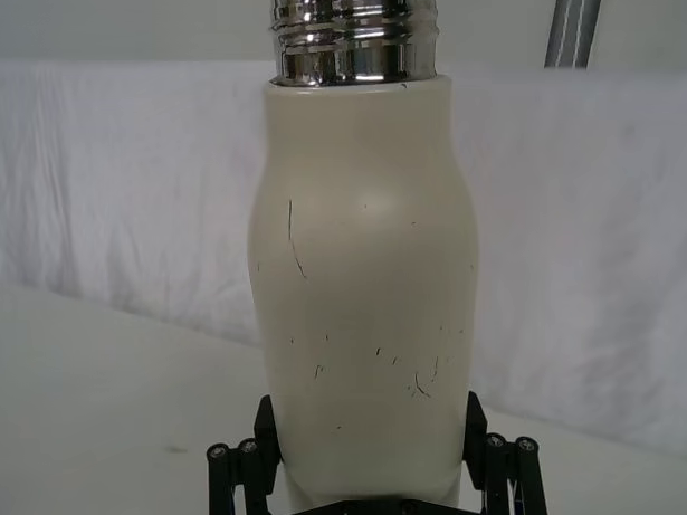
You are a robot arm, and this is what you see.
the spot at column 240, row 154 to the spot at column 11, row 292 straight line (meters): 0.389
dist the spot at column 69, row 307 to the spot at column 411, row 382 (meters): 0.582
nearer of the spot at column 69, row 307 and the spot at column 555, row 206: spot at column 555, row 206
the spot at column 11, row 292 or the spot at column 411, row 382 in front: spot at column 411, row 382
closer to viewer the spot at column 240, row 154 vs the spot at column 66, row 207: spot at column 240, row 154
range the spot at column 18, row 247 to the spot at column 555, row 206 (meters): 0.782
lens-to-spot at column 18, row 247 distance (meters): 0.711
